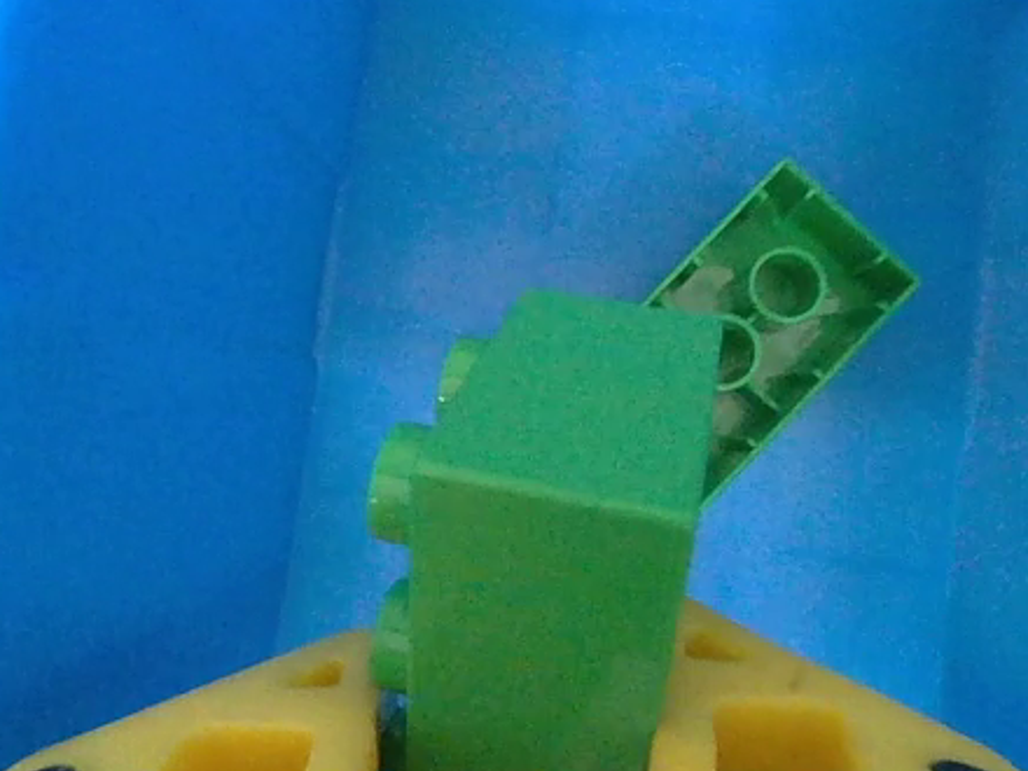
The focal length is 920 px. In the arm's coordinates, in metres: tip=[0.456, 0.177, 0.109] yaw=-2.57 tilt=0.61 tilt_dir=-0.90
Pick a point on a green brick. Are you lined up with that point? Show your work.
Green brick: at (559, 554)
Going straight down, the gripper lands at: (501, 666)
Offset right in the picture ≈ 0.006 m
Offset up in the picture ≈ 0.014 m
Picture right, in the arm's axes = (cos(yaw), sin(yaw)) = (cos(-2.57), sin(-2.57)) = (-0.841, -0.541)
Picture up, in the arm's axes = (-sin(yaw), cos(yaw)) = (0.541, -0.841)
Move = offset right × picture right + offset up × picture up = 0.006 × (-0.841, -0.541) + 0.014 × (0.541, -0.841) = (0.003, -0.015) m
Target = tip + move = (0.456, 0.177) + (0.003, -0.015) = (0.459, 0.162) m
Distance to move = √(0.003² + (-0.015)²) = 0.015 m
Lined up (within 0.02 m)? 0.015 < 0.02, so yes
